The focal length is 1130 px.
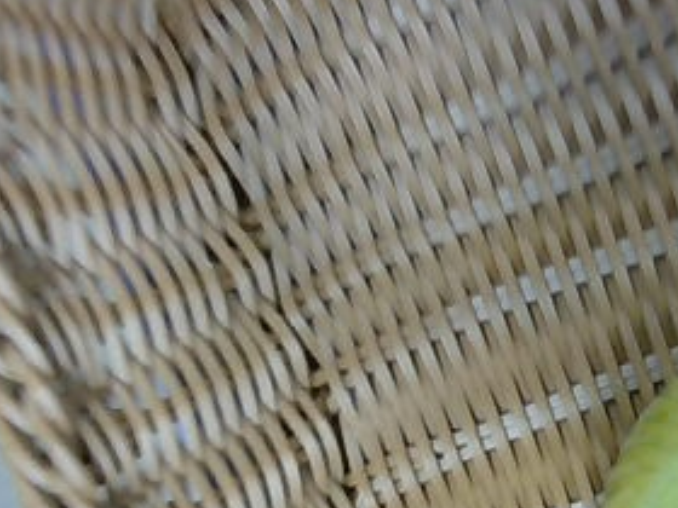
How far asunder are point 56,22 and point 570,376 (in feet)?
0.409

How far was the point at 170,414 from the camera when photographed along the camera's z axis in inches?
8.77

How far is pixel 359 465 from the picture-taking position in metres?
0.245

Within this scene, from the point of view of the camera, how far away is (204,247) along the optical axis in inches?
9.46

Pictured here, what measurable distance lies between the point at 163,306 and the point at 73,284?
0.020 meters

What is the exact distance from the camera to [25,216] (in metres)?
0.215

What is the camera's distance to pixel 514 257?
23.1 cm

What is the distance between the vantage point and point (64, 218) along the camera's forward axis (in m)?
0.221

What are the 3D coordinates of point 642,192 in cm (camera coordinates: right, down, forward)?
(6.0, -1.2, 22.2)

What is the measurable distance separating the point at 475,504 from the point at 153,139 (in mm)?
102

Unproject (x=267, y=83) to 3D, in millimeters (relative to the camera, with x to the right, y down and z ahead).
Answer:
(-15, -35, 241)

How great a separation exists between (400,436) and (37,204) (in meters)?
0.088

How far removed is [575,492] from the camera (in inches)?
9.19

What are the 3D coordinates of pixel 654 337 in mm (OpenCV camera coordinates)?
(64, 17, 225)

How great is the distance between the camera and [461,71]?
22.9 cm

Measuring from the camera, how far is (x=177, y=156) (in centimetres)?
24.2

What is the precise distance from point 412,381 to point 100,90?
0.087 metres
